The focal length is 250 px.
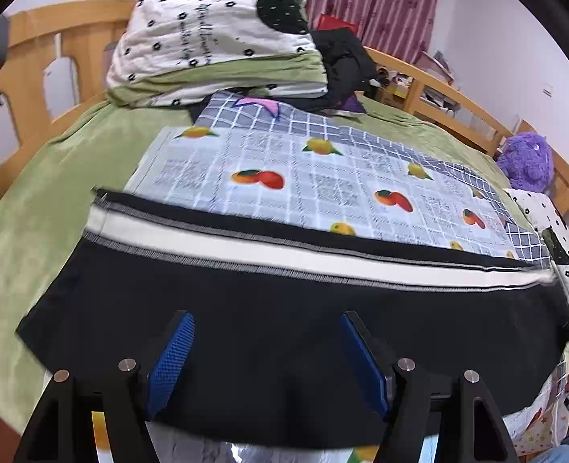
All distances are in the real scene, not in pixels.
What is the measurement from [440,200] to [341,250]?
1.122ft

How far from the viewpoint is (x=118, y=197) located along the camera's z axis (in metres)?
0.264

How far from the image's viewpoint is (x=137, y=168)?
35.3 cm

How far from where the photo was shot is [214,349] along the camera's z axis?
0.183 metres

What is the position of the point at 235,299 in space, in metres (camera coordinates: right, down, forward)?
(-0.045, 0.063, 0.220)

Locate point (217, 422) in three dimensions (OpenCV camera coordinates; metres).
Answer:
(-0.049, 0.145, 0.142)

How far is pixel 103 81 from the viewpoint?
1.672 ft

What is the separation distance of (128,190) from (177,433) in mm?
324

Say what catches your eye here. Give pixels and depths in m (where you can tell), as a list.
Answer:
- grey checked cloth (311,122): 0.584 m
- green blanket (21,197)
- fruit-print sheet (311,172): 0.423 m
- purple plush toy (527,160)
- wooden bed rail (69,40)

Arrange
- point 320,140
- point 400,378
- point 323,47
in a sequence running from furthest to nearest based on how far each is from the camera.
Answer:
point 323,47, point 320,140, point 400,378

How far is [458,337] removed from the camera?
224 mm

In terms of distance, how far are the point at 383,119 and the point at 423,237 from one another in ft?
2.030

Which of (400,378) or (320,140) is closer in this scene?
(400,378)

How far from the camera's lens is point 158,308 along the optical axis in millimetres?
193

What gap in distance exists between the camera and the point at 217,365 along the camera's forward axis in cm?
17.4

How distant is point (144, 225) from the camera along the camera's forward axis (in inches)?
9.81

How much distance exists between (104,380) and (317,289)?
0.702 feet

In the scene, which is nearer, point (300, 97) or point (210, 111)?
point (210, 111)
